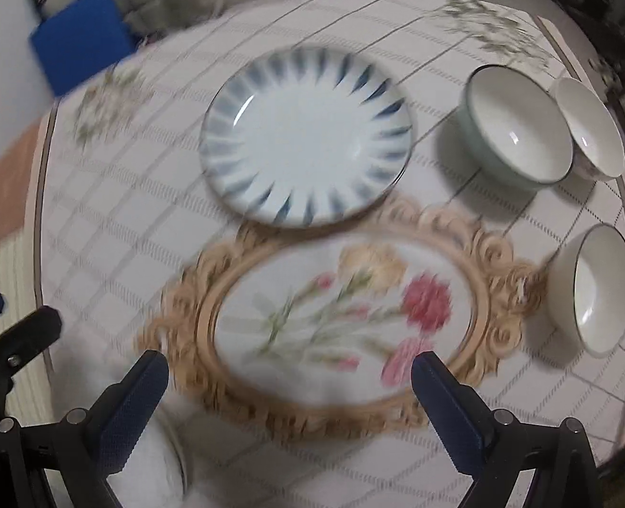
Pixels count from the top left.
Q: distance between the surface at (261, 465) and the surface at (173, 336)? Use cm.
Close to 14.5 centimetres.
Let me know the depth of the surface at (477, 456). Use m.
Around 0.052 metres.
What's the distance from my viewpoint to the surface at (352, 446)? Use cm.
The camera is 21.1 centimetres from the surface at (352, 446).
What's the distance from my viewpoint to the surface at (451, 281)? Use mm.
Somewhere near 225 millimetres.
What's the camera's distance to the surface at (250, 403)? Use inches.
About 8.7 inches.
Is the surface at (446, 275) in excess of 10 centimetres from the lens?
yes
